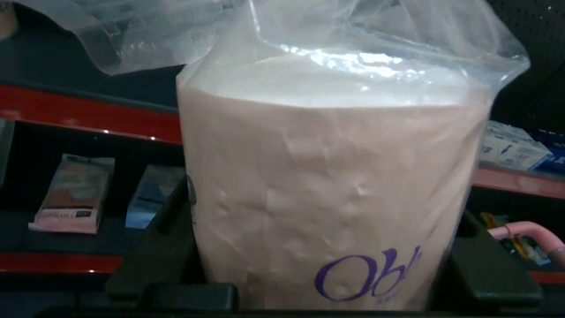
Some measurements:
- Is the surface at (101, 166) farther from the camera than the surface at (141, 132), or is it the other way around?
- the surface at (101, 166)
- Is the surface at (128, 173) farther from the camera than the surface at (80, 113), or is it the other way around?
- the surface at (128, 173)
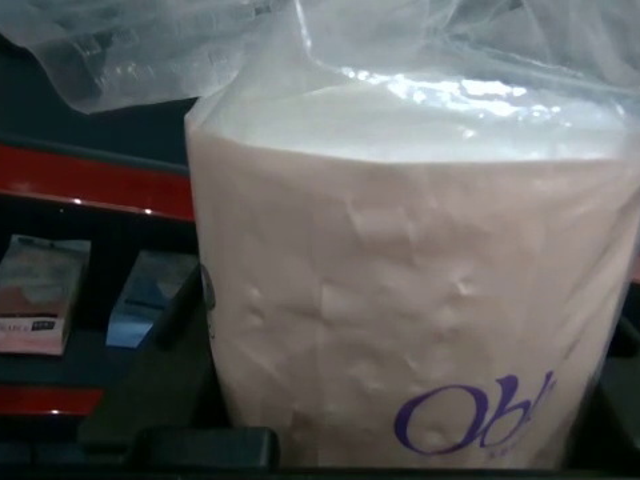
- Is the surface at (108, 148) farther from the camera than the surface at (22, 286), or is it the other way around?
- the surface at (22, 286)
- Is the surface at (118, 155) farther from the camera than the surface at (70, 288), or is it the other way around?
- the surface at (70, 288)
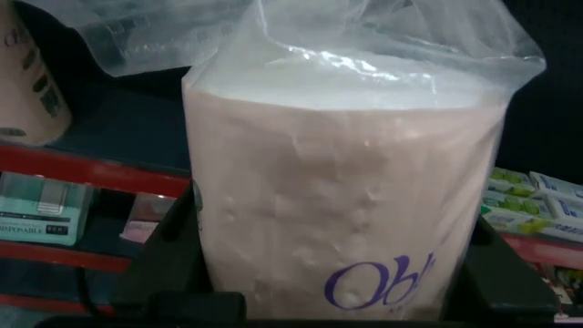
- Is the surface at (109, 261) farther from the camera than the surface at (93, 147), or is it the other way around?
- the surface at (109, 261)
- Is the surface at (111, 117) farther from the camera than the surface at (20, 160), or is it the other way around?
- the surface at (111, 117)
